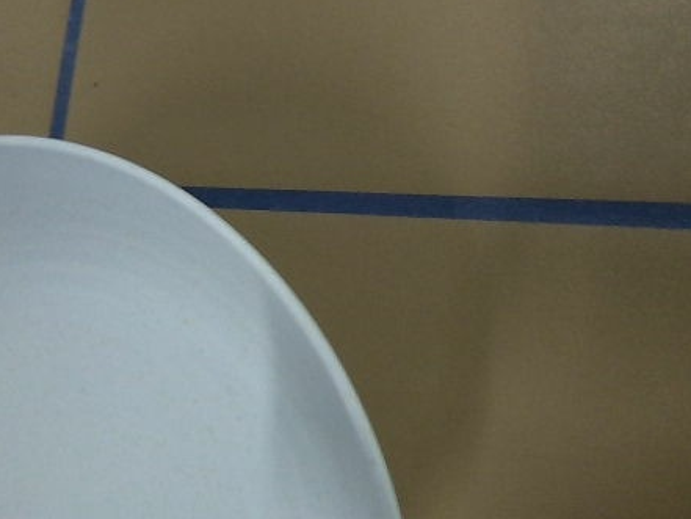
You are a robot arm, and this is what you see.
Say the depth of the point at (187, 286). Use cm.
18.6 cm

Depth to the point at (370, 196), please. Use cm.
31.6 cm

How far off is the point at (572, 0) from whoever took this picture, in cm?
29.6 cm

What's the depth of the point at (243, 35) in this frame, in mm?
349 mm

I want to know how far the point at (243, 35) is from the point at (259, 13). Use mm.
13 mm

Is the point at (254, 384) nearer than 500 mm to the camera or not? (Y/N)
Y

